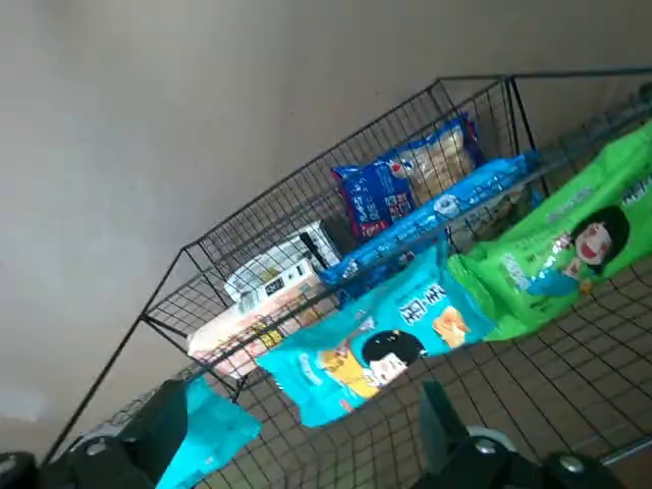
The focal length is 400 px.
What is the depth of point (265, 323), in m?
0.400
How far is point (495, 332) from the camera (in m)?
0.214
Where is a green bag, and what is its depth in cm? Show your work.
Location: (587, 231)
Edges: (547, 200), (602, 280)
Size in pixels = sqrt((602 - 547)^2 + (280 - 200)^2) = 97 px
Actual size: about 4.7 cm
Depth = focal length * actual size / size in pixels = 400 * 4.7 / 97 = 19.4 cm
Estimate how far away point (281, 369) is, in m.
0.212
